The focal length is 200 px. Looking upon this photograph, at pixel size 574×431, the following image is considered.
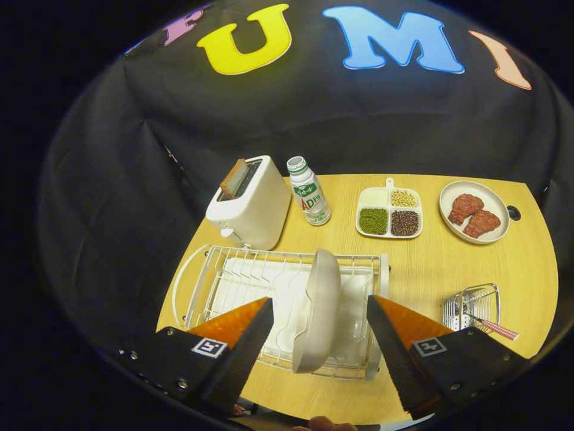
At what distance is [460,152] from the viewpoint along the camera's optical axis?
41.6 centimetres

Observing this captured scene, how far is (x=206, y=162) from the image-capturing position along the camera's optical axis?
73.6cm

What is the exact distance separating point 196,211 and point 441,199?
40.73 inches

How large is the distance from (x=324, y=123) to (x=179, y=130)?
0.549 metres

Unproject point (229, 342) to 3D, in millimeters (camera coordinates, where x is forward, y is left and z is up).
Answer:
(79, 34, -74)

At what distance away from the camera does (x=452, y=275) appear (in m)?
0.262

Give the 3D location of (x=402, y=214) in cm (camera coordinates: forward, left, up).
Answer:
(38.9, -26.0, 0.6)

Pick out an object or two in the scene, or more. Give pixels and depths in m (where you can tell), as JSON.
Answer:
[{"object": "white toaster", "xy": [249, 204], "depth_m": 0.386}, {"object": "red checked handle", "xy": [495, 328]}, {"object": "white plate", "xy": [317, 310]}, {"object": "small bottle", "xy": [308, 191], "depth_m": 0.389}, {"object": "white wire dish rack", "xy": [217, 281]}, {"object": "small wire basket", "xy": [471, 306]}]

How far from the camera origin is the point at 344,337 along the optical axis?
26.9cm

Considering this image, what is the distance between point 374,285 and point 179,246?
2.875 feet

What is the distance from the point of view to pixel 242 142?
63.1cm

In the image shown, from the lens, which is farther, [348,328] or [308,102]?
[308,102]

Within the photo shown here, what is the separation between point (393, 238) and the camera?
374 mm

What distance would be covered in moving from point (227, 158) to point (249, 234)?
441 mm

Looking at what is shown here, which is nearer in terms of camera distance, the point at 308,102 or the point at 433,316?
the point at 433,316

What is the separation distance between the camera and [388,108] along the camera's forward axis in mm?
410

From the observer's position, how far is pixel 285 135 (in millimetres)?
577

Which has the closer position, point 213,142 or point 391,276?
point 391,276
